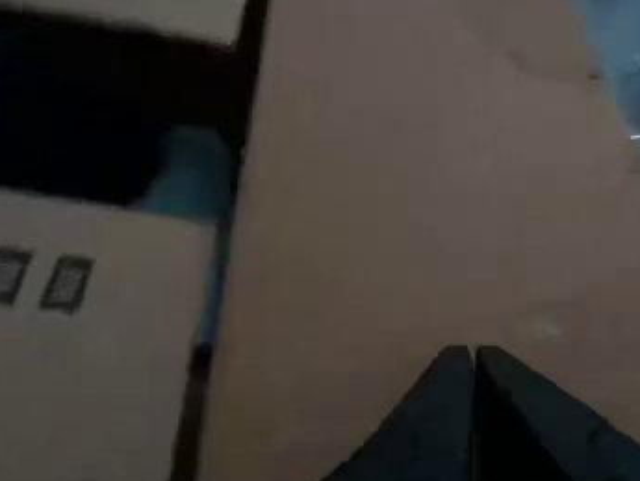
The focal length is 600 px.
Under 0.13 m from the camera, the point at (345, 480)?
yes
Report the depth value at the point at (494, 364). Use m. Digits only.
0.090
What distance is there between the point at (358, 288) and the point at (512, 359) in m? Digits only.
0.054
I'd like to know which is nearer the camera: the point at (553, 433) or the point at (512, 359).
point at (553, 433)
How far is the point at (553, 433) located from the point at (418, 309) in m? Digits only.
0.073
Looking at this photo, what's the depth of the point at (418, 309) in m? Digits only.
0.139
